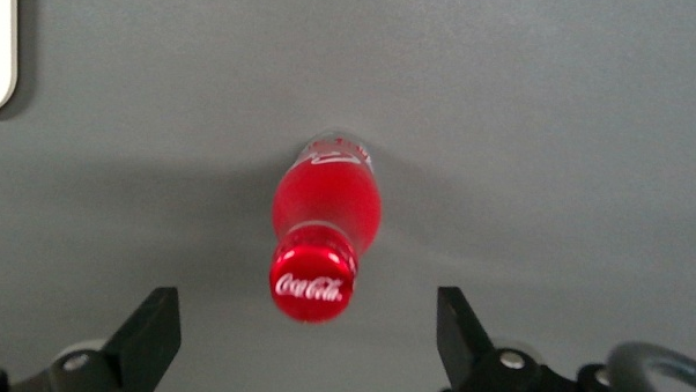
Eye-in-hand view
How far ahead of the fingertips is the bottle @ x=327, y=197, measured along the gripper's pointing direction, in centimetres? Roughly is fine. 4 cm forward.
